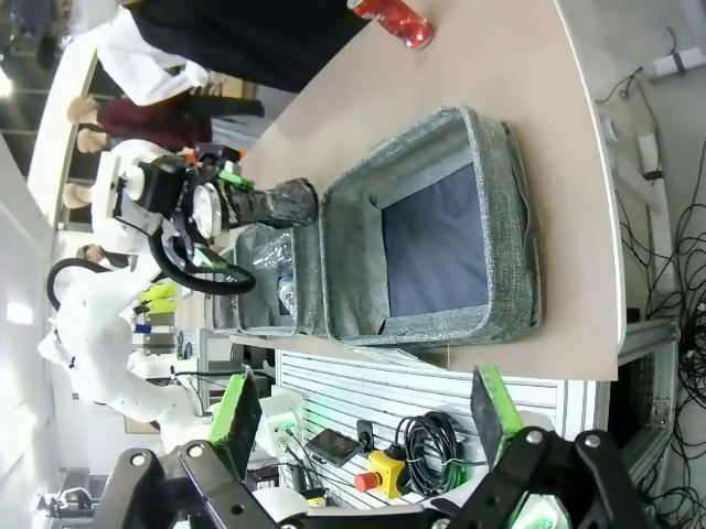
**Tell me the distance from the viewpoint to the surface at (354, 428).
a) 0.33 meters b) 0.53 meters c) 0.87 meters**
c

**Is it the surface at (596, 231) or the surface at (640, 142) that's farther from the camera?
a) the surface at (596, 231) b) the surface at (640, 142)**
b

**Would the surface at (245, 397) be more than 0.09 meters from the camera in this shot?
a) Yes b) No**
a

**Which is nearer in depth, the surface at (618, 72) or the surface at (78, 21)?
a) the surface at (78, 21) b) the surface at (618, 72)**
a

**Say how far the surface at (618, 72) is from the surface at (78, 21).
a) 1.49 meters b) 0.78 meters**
a

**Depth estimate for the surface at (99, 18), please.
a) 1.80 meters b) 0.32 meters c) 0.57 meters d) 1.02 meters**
c

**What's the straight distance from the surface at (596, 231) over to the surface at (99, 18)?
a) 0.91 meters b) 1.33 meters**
a

